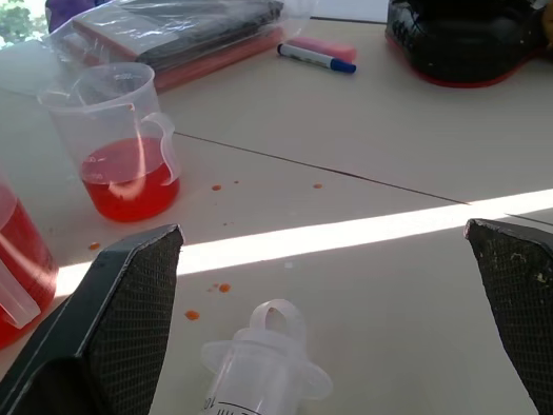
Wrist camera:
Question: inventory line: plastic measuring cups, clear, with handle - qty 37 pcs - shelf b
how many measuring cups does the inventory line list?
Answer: 37 pcs

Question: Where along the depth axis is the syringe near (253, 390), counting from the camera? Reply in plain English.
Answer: The scene depth at the syringe near (253, 390) is 6.3 inches.

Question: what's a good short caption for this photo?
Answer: gripper over a table with red liquid

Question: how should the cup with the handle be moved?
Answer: keep it upright and move slowly

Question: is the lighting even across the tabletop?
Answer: no, a bright strip of light cuts across the table while the rest is in softer shade.

